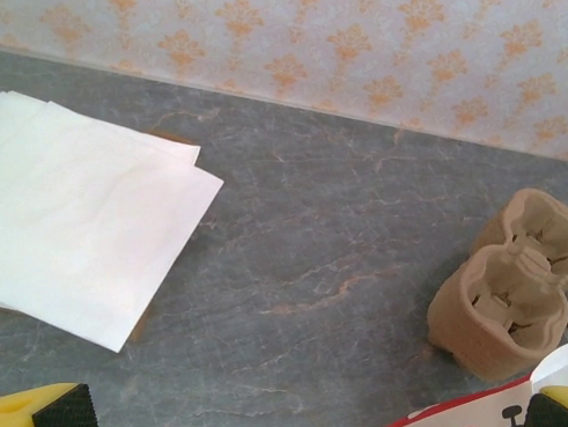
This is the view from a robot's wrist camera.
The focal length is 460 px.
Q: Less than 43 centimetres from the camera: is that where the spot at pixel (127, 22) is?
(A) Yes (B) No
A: (B)
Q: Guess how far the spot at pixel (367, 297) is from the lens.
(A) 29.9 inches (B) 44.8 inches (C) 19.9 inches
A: (C)
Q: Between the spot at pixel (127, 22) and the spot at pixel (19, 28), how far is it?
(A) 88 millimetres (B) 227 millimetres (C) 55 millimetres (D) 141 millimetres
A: (D)
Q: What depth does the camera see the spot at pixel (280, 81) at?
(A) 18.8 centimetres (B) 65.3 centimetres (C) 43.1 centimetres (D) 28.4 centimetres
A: (B)
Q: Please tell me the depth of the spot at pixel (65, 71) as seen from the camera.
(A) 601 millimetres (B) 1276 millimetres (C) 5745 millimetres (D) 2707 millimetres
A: (A)
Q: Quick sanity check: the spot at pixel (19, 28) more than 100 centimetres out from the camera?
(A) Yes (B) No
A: (B)
